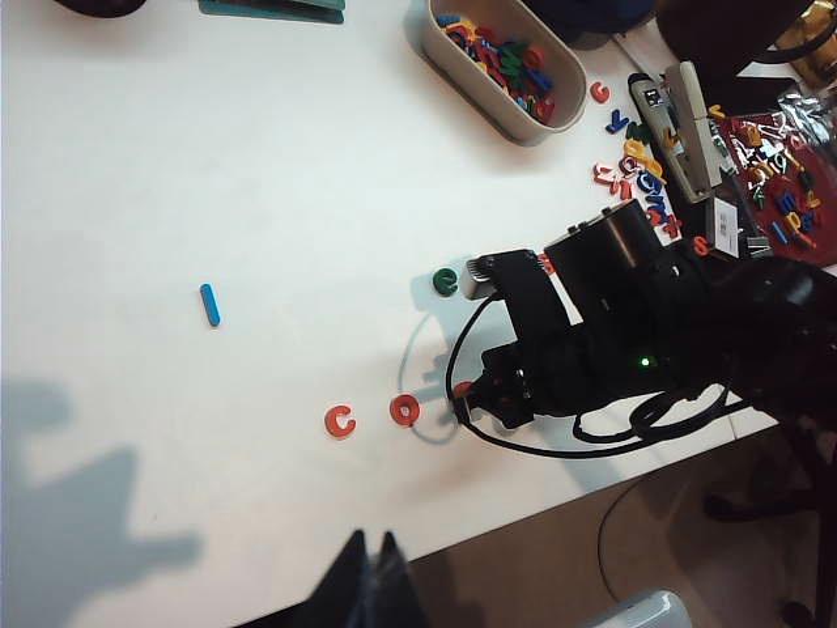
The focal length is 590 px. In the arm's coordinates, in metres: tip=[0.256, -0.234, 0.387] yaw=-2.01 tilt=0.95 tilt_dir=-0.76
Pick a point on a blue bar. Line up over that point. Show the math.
Blue bar: pixel (207, 295)
Spot straight below the gripper: (194, 545)
Offset right in the picture ≈ -0.021 m, after correcting for the viewing angle (in raw pixels, the point is right of the landing spot)
Offset up in the picture ≈ 0.171 m
Picture right, in the arm's axes = (cos(yaw), sin(yaw)) = (cos(-2.01), sin(-2.01)) = (-0.425, -0.905)
Picture up, in the arm's axes = (-sin(yaw), cos(yaw)) = (0.905, -0.425)
Move = offset right * picture right + offset up * picture up = -0.021 * (-0.425, -0.905) + 0.171 * (0.905, -0.425) = (0.164, -0.054) m
New position = tip + move = (0.256, -0.234) + (0.164, -0.054) = (0.420, -0.288) m
Distance to move = sqrt(0.164^2 + (-0.054)^2) = 0.173 m
Lined up before the move (within 0.02 m)? 0.173 >= 0.02, so no
